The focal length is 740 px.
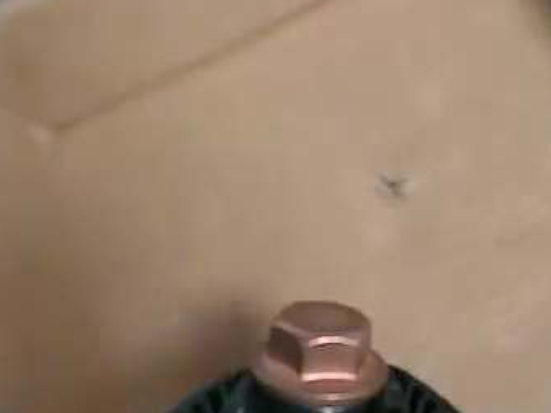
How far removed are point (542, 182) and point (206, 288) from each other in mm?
83

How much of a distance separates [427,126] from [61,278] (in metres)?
0.10

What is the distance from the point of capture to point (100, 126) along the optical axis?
0.20 metres

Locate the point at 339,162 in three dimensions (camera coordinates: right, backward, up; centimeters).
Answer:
(1.6, -18.1, 1.1)

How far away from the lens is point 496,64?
179mm

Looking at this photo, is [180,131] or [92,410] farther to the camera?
[180,131]

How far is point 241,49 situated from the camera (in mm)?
199

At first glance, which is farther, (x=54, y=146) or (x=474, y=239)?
(x=54, y=146)

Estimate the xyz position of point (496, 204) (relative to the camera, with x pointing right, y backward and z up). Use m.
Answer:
(0.051, -0.165, 0.001)

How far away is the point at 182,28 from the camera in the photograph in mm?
187

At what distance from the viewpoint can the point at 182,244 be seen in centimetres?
18.5

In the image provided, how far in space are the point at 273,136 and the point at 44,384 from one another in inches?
3.13

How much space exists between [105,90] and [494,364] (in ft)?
0.39

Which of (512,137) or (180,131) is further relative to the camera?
(180,131)

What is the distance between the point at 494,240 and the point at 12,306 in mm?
104

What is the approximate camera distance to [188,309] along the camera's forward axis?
0.584 feet

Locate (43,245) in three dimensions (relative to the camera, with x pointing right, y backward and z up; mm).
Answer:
(-54, -179, -9)

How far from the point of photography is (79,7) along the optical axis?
0.17m

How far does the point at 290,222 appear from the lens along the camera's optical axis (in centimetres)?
17.9

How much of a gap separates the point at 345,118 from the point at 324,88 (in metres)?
0.01

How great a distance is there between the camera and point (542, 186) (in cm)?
16.4
